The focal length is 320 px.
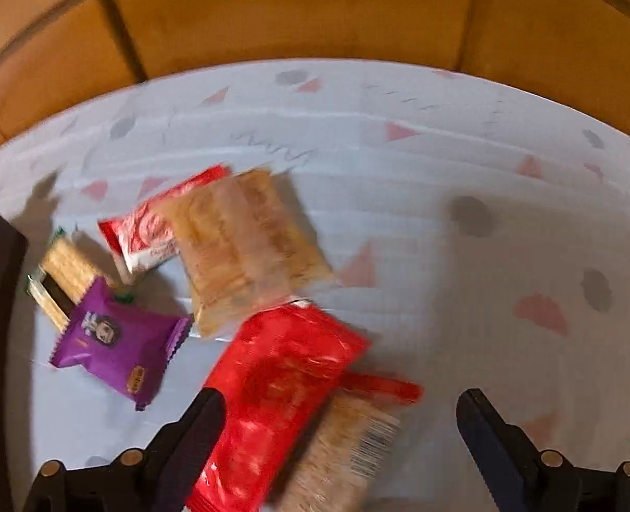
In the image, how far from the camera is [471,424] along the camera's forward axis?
83 millimetres

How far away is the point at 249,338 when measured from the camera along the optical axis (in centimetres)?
14.3

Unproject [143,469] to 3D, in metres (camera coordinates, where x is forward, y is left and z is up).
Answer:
(0.058, 0.045, -0.051)

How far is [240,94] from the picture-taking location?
0.256 metres

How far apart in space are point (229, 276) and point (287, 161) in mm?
94

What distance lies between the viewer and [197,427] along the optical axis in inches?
3.18

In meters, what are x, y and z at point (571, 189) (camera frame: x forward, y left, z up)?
(0.187, -0.196, 0.061)

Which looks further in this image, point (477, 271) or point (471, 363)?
point (477, 271)

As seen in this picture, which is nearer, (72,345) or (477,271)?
(72,345)

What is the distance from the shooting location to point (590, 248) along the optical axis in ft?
0.532

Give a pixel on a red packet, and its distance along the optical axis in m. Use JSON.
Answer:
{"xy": [279, 381], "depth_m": 0.130}

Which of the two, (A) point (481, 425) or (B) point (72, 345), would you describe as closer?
(A) point (481, 425)

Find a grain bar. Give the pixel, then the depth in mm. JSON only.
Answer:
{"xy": [332, 474], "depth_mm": 105}

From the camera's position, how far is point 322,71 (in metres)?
0.266

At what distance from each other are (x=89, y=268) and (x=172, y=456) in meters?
0.152

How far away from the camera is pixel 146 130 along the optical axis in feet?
0.812

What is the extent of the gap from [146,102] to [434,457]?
38.0cm

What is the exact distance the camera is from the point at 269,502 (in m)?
0.112

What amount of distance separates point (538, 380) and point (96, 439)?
24.9 cm
